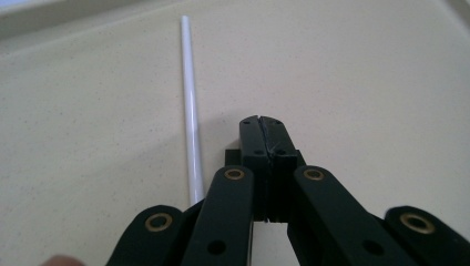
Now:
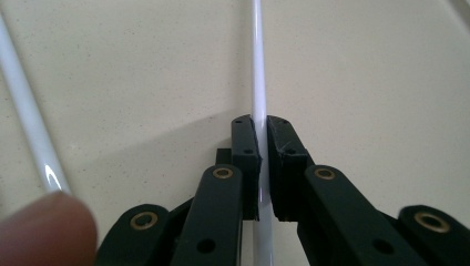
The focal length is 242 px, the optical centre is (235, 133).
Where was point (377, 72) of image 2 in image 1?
[398, 146]
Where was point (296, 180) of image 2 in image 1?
on the gripper
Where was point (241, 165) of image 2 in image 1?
on the gripper
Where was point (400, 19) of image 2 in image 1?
[410, 60]
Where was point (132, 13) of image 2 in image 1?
[102, 185]
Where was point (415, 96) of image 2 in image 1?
[441, 161]
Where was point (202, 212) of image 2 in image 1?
on the gripper
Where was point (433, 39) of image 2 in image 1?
[448, 73]
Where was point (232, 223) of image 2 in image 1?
on the gripper
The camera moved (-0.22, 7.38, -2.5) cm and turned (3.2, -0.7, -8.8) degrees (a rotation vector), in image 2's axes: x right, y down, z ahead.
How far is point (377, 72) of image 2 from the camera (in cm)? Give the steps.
Same point in image 1: (398, 146)
Lens distortion: small
With the camera's turn undone = (398, 146) rotated by (-3.2, 0.7, 8.8) degrees = (399, 185)
Shift in y = 185 - 72 = 113 px
Pixels from centre = 185 - 133 = 52 px
Depth = (focal length × move down - pixels from centre × move ahead) / shift = (242 × 7.38 - 52 × (-2.5)) / 113 = (1785.96 - (-130)) / 113 = 1915.96 / 113 = 17.0 cm
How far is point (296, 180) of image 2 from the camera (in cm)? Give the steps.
Same point in image 1: it moves with the camera, so can't triangulate
Estimated depth ≈ 7.6 cm
